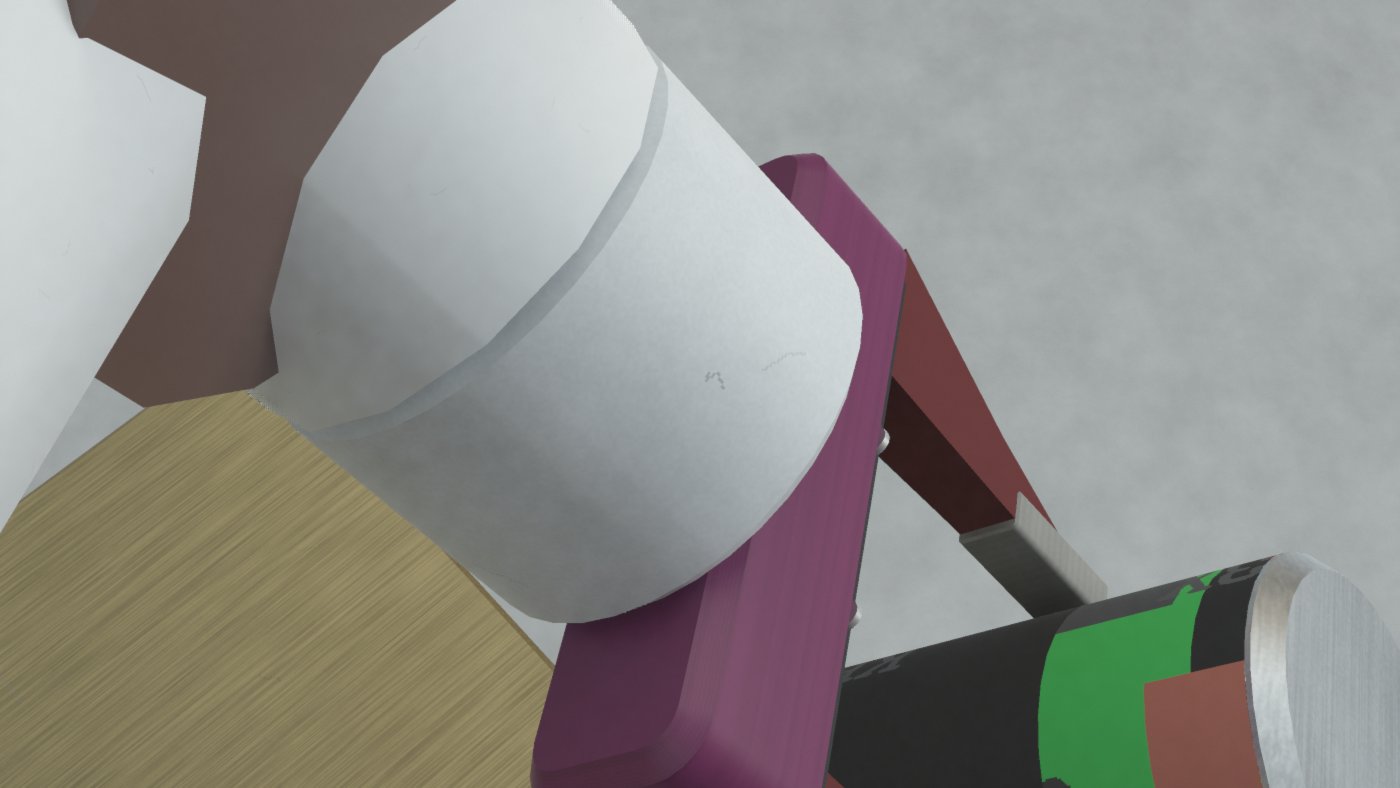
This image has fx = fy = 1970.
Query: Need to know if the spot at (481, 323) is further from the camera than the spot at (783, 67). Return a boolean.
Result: False
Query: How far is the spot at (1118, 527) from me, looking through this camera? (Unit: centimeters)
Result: 142.1 cm
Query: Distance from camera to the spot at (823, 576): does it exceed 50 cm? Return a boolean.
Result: False
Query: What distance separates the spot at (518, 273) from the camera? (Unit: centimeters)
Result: 23.7 cm
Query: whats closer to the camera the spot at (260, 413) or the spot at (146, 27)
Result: The spot at (146, 27)
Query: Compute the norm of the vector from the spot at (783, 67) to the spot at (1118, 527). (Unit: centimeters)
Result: 46.5 cm
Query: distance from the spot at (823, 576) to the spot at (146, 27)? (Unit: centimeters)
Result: 13.8 cm
